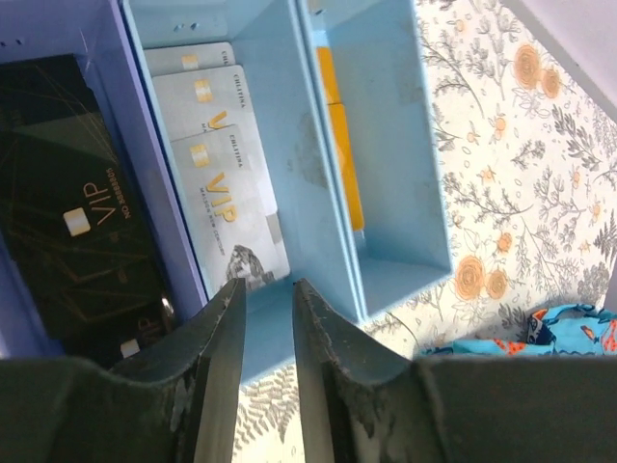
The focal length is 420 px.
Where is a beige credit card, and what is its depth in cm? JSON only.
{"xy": [239, 251], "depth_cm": 23.7}
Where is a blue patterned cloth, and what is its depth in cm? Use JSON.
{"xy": [571, 330], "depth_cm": 41.1}
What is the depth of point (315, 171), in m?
0.203
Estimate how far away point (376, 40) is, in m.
0.240
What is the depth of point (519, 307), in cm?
40.1
